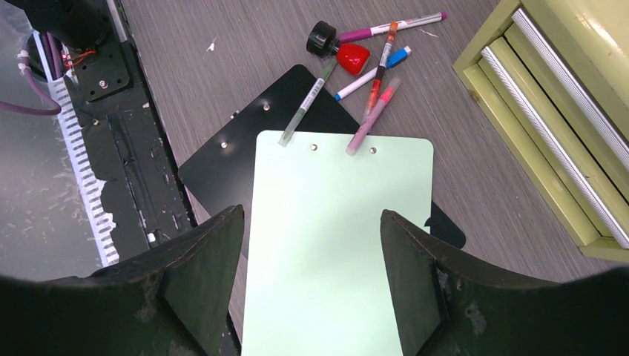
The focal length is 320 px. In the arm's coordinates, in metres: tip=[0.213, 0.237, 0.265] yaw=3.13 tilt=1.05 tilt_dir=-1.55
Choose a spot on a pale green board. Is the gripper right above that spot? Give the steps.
Pale green board: pixel (317, 302)
Where the gripper would land: (325, 225)
Offset right in the picture ≈ -0.010 m
Offset up in the picture ≈ -0.092 m
Picture right, in the arm's axes = (cos(yaw), sin(yaw)) = (cos(3.13), sin(3.13)) = (-1.000, 0.012)
Picture up, in the arm's axes = (-sin(yaw), cos(yaw)) = (-0.012, -1.000)
Move = offset right × picture right + offset up × picture up = -0.010 × (-1.000, 0.012) + (-0.092) × (-0.012, -1.000) = (0.011, 0.092) m
Goal = tip + move = (0.213, 0.237) + (0.011, 0.092) = (0.224, 0.329) m
Length of the move = √(0.011² + 0.092²) = 0.093 m
Lined up (within 0.02 m)? 0.093 ≥ 0.02, so no
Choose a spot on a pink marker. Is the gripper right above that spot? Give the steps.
Pink marker: pixel (385, 98)
Where the gripper would land: (325, 225)
Offset right in the picture ≈ 0.074 m
Offset up in the picture ≈ 0.156 m
Picture right, in the arm's axes = (cos(yaw), sin(yaw)) = (cos(3.13), sin(3.13)) = (-1.000, 0.012)
Picture up, in the arm's axes = (-sin(yaw), cos(yaw)) = (-0.012, -1.000)
Move = offset right × picture right + offset up × picture up = 0.074 × (-1.000, 0.012) + 0.156 × (-0.012, -1.000) = (-0.076, -0.155) m
Goal = tip + move = (0.213, 0.237) + (-0.076, -0.155) = (0.137, 0.082) m
Length of the move = √((-0.076)² + (-0.155)²) = 0.173 m
Lined up (within 0.02 m)? 0.173 ≥ 0.02, so no
